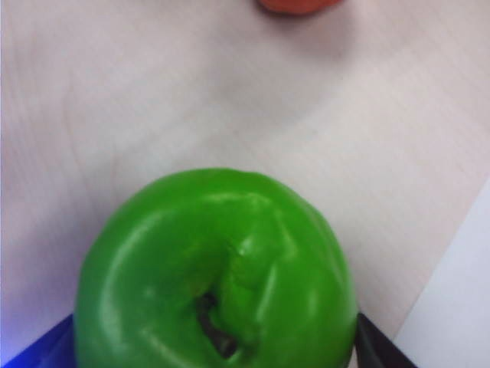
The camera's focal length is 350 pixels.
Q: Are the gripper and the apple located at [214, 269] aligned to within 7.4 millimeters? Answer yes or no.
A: no
